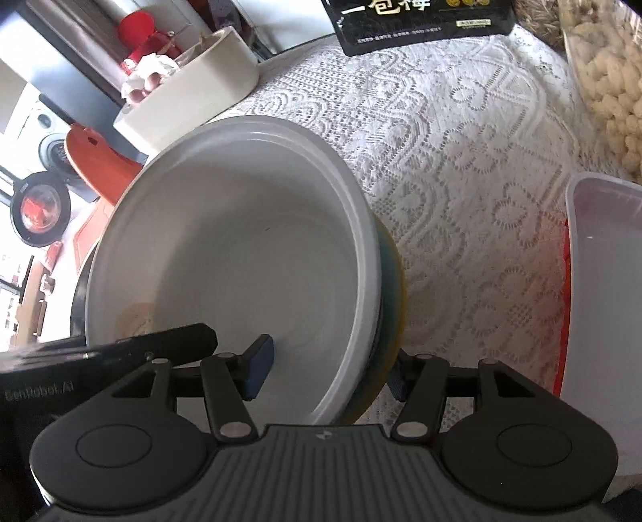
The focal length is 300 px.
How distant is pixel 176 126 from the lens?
0.392m

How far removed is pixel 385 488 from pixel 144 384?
69 millimetres

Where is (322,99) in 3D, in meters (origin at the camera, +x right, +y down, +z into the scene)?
(-0.002, -0.199, 0.309)

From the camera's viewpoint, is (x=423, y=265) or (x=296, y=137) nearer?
(x=296, y=137)

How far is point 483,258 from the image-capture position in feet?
0.589

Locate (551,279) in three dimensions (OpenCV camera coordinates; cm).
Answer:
(14.8, 0.6, 15.4)

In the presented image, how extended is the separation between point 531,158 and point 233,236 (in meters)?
0.228

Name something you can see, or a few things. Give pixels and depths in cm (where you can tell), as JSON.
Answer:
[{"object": "white bowl", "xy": [241, 248], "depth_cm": 14.9}, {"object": "yellow-edged plate", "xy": [395, 304]}]

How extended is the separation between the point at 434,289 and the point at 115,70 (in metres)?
1.606

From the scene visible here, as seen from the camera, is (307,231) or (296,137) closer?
(296,137)

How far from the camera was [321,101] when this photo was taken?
309mm

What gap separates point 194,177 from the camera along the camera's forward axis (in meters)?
0.131

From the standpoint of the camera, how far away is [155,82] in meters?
0.315

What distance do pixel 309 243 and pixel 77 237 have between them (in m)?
1.026

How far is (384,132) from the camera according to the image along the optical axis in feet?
0.817

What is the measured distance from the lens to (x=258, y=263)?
14.6 cm

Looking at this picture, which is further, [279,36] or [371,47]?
[279,36]

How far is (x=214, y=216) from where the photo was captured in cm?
14.4
